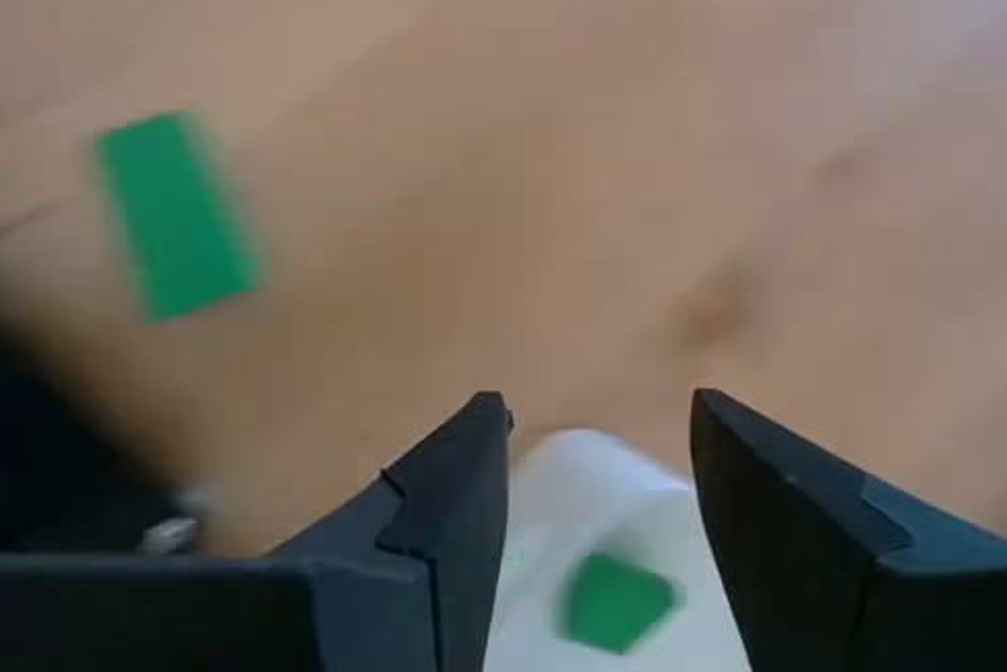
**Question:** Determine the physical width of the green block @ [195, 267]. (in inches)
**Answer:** Roughly 1.3in.

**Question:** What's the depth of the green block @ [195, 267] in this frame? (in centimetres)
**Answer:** I'd estimate 21.5cm.

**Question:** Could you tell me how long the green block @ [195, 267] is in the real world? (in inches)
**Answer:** 2.3in or so.

